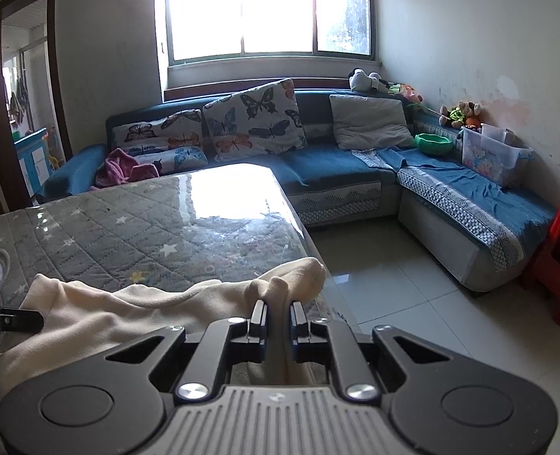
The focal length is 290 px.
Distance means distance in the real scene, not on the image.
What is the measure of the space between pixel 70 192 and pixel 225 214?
44.35 inches

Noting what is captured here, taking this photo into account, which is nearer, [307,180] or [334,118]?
[307,180]

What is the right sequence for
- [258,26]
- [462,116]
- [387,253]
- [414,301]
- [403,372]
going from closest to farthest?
[403,372], [414,301], [387,253], [462,116], [258,26]

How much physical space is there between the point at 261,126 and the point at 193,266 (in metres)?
1.599

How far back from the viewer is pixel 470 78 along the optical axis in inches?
59.70

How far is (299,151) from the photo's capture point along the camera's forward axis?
1.817 m

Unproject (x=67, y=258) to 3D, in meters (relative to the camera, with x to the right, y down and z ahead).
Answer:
(-0.314, 0.043, 0.337)

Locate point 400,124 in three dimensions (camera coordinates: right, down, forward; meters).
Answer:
(0.892, -0.769, 1.911)

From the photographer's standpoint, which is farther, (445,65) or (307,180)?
(445,65)

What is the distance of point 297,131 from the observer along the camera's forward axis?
1.833 meters

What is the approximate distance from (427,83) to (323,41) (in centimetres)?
112.4

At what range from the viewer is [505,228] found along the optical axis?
0.931 metres

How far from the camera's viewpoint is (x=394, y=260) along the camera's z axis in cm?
137.1

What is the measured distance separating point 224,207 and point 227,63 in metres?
2.342

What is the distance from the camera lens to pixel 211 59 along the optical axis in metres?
2.276

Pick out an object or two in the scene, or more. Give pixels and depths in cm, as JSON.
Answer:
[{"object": "blue sofa", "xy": [335, 164], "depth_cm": 158.0}, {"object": "garment", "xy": [123, 311], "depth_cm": 20.1}]

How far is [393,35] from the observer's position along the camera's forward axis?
2.167 m

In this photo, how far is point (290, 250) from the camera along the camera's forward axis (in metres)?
0.346
